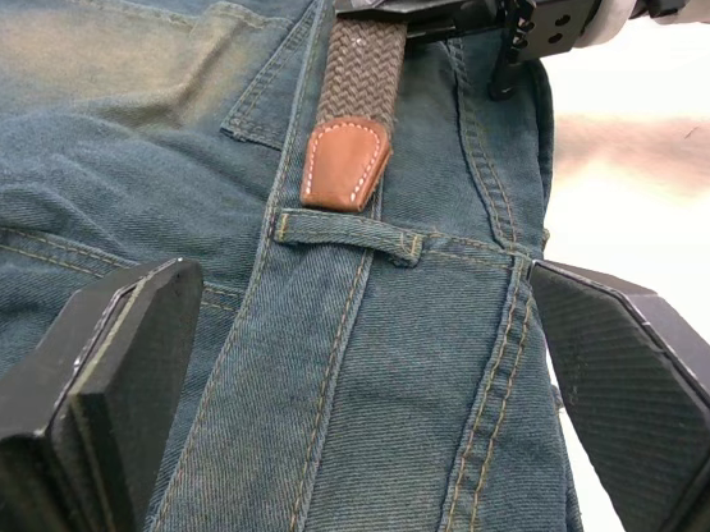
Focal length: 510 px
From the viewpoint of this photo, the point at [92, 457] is 0.062 metres away.
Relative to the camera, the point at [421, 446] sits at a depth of 0.146 metres.
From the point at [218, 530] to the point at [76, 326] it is 0.090 metres.
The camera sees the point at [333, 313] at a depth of 0.159 metres.
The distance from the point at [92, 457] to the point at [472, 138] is 0.198 metres.
